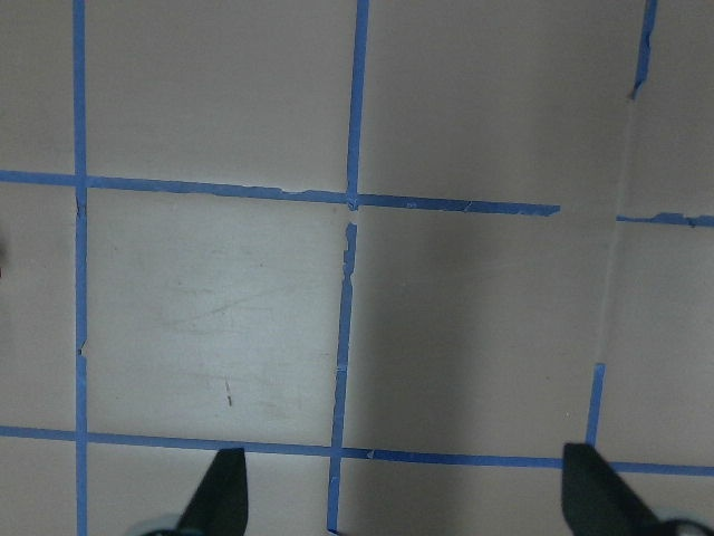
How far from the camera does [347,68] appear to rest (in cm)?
44.2

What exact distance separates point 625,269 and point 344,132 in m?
0.28

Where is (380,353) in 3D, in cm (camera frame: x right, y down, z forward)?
(1.9, 7.7, 47.8)

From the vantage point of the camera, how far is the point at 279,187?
1.496 feet

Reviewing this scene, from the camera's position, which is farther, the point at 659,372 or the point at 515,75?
the point at 659,372

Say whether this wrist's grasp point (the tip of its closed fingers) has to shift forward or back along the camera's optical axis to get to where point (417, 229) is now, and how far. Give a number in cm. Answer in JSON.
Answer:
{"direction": "forward", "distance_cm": 30.2}

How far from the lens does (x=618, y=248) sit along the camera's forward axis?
18.33 inches

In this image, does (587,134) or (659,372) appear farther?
(659,372)

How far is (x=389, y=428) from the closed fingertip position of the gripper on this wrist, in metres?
0.34

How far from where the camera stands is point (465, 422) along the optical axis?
488 millimetres

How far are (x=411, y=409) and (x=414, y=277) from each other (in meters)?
0.12

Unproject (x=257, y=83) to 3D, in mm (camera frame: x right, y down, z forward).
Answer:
(-88, -160, 443)

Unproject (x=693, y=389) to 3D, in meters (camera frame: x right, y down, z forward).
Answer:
(0.314, 0.112, 0.485)

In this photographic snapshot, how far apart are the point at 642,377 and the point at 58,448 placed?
55.4 centimetres

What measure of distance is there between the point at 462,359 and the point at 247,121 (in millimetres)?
287

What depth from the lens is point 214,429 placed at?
48.7 centimetres

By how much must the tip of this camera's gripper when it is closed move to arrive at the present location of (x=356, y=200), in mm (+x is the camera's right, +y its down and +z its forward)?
(-16, -119, 298)

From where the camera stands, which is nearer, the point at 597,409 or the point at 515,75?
the point at 515,75

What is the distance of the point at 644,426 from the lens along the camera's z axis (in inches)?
19.30

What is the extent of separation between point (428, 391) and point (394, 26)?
12.78 inches

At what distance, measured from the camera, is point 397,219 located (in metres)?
0.46

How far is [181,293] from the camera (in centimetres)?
46.9

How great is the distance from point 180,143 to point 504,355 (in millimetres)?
348

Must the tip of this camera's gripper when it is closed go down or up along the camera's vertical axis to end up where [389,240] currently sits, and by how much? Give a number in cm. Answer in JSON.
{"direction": "up", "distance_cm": 8.4}

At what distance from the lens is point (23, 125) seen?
0.45 meters
